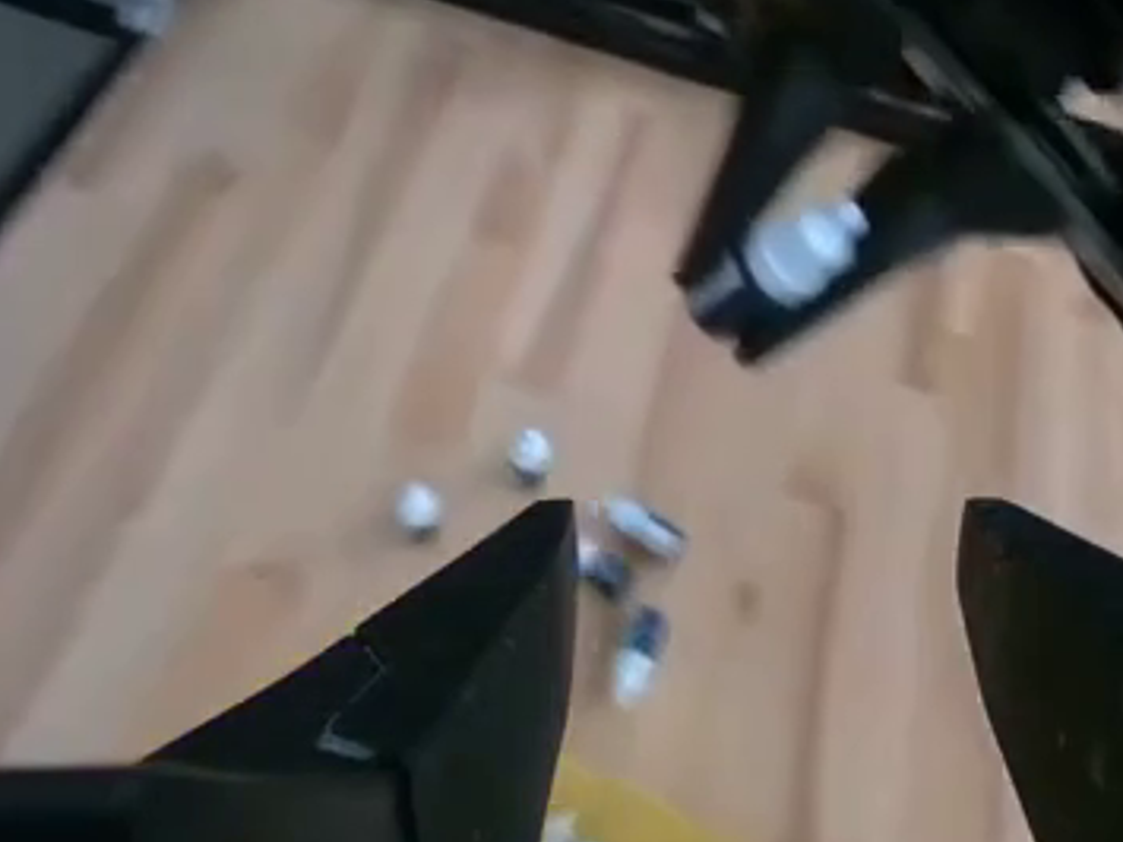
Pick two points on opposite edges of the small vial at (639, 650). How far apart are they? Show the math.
Actual size ~ 4.7 cm
Opposite edges: (623, 703), (652, 610)
Apparent size = sqrt((652 - 623)**2 + (703 - 610)**2) = 97 px
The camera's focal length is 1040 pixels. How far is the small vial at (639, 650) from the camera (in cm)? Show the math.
Depth = focal length * actual size / apparent size = 1040 * 4.7 / 97 = 50.4 cm
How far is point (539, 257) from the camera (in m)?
0.632
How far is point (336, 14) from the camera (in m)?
0.697
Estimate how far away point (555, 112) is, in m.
0.696
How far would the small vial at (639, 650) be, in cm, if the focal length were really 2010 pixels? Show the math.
Depth = focal length * actual size / apparent size = 2010 * 4.7 / 97 = 97.4 cm
